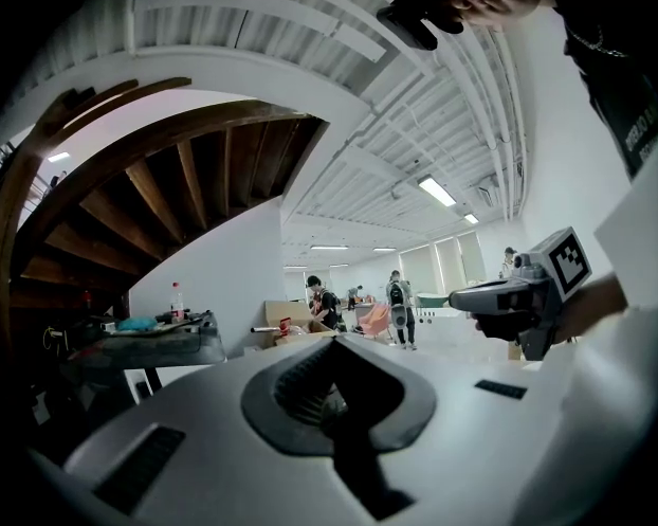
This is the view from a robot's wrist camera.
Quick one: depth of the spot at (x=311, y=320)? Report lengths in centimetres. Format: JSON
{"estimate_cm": 190.6}
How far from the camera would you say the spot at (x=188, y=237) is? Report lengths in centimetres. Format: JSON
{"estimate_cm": 134.7}
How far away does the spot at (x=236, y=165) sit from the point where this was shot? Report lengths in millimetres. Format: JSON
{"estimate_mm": 1075}
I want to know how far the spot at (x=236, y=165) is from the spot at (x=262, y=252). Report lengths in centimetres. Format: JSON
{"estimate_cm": 105.9}
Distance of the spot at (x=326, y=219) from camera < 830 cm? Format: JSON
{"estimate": true}
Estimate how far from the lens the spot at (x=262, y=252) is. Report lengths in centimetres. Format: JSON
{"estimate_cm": 189.6}
